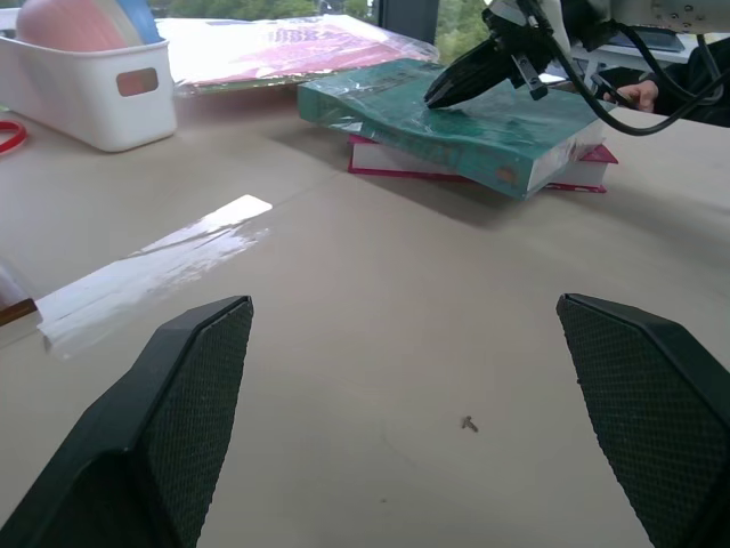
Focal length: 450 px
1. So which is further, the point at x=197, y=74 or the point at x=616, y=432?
point at x=197, y=74
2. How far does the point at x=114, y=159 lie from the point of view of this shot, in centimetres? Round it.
38
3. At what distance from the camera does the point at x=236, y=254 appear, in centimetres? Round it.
28
